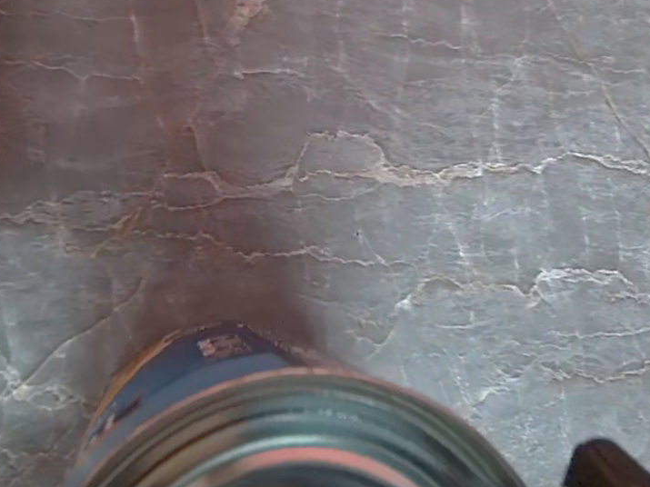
Work out how far the surface at 617,337 is from the surface at 442,362.
Answer:
6.7 centimetres.
How far back from the lens is the surface at 617,337?
Answer:
23.6 centimetres.
How far from the camera would you say the surface at 415,89 is?
Answer:
22.1 centimetres.
